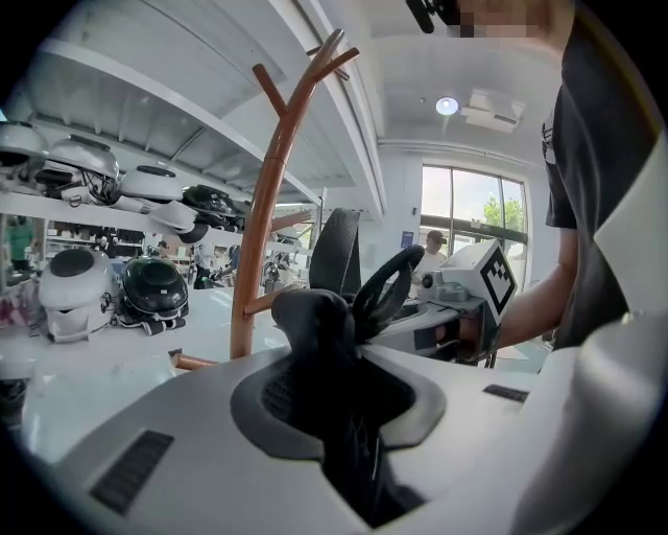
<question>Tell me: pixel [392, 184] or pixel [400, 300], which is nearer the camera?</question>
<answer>The closer one is pixel [400, 300].</answer>
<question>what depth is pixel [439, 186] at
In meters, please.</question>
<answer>I'd estimate 4.57 m.</answer>
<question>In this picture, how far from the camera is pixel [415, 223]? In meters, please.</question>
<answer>Roughly 4.58 m.</answer>
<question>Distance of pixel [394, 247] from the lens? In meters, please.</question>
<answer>4.70 m.</answer>
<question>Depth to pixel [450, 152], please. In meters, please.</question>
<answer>Its depth is about 3.93 m.</answer>
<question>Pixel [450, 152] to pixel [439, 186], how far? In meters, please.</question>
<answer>Roughly 1.28 m.</answer>
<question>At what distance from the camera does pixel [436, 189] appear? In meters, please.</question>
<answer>4.60 m from the camera.</answer>
